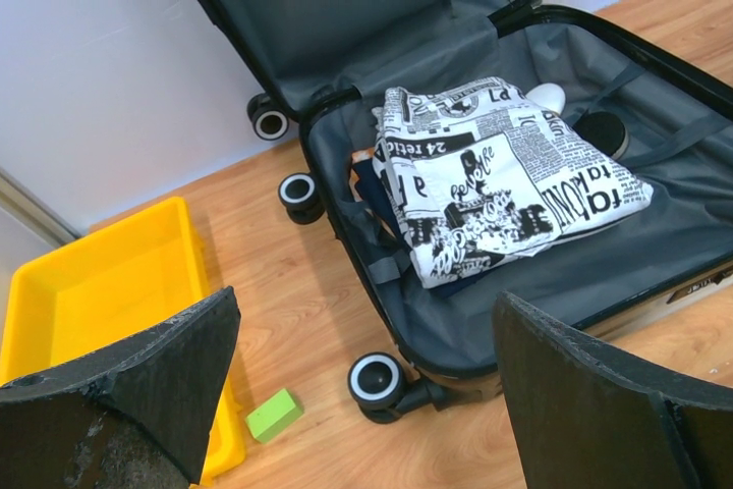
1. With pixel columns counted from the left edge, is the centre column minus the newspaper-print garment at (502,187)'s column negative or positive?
Negative.
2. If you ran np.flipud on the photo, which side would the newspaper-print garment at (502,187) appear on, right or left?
Right.
